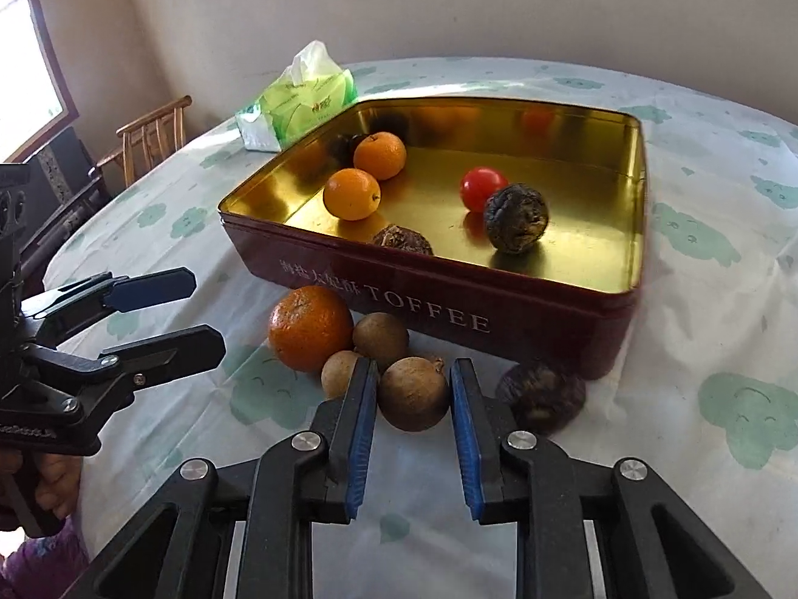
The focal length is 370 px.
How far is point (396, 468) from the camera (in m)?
0.130
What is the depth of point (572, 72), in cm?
43.7
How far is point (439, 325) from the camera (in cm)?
16.4
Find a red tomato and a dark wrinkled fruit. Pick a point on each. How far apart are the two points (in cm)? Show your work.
Red tomato: pixel (481, 180), depth ≈ 21.7 cm
Dark wrinkled fruit: pixel (514, 214), depth ≈ 18.1 cm
Offset in the image plane ≈ 2.8 cm
Depth offset = 21.7 - 18.1 = 3.6 cm
Total distance = √(offset in the image plane² + depth offset²) = √(2.8² + 3.6²) = 4.6 cm
